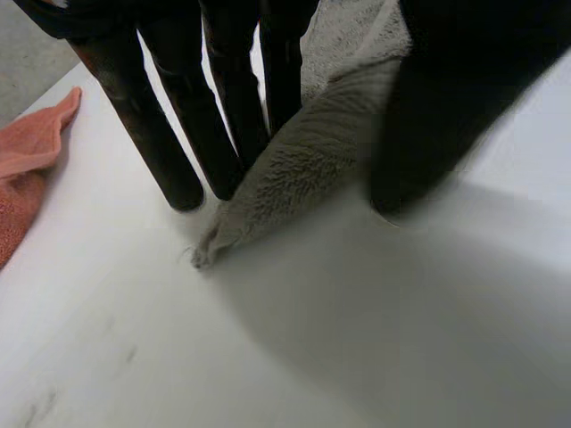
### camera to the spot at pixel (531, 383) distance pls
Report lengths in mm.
88 mm

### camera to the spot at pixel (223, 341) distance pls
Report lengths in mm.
120 mm

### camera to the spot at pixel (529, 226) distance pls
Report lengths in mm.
112 mm

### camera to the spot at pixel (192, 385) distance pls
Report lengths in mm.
115 mm

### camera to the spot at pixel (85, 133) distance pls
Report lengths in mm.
306 mm

